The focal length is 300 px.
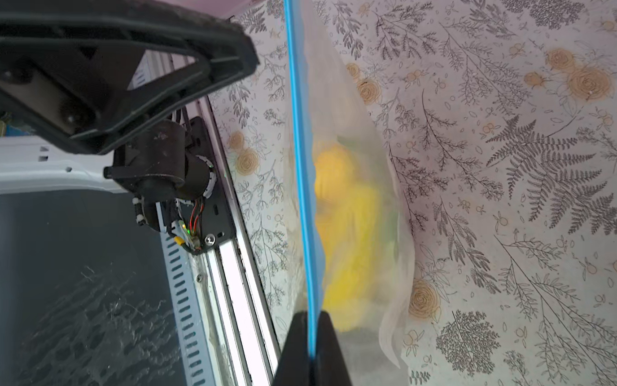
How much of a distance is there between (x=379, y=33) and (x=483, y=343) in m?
0.395

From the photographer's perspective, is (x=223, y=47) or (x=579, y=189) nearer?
(x=223, y=47)

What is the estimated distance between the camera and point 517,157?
0.357 metres

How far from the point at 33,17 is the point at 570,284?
17.56 inches

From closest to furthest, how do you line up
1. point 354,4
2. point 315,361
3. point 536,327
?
1. point 315,361
2. point 536,327
3. point 354,4

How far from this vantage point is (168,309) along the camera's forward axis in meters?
0.451

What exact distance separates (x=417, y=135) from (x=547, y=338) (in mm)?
244

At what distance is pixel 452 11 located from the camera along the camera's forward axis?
40.8 centimetres

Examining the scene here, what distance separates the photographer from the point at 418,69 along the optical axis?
0.408 metres

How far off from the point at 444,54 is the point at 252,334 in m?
0.437

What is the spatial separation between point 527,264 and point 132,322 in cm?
52.2

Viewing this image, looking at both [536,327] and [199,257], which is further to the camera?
[199,257]

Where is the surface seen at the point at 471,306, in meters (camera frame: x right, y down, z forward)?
(0.182, 0.116, 0.348)

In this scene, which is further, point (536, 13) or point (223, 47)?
point (536, 13)

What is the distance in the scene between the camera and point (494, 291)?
344 millimetres

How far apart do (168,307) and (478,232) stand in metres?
0.422

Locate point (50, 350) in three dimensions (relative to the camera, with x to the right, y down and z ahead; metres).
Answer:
(-0.393, 0.221, 0.494)

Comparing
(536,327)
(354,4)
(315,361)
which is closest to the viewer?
(315,361)

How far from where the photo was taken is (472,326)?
0.345 m

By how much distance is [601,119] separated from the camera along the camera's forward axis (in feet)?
1.107

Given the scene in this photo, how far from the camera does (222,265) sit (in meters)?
0.446

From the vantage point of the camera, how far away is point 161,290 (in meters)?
0.459

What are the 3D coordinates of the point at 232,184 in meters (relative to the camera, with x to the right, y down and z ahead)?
(-0.116, -0.015, 0.466)
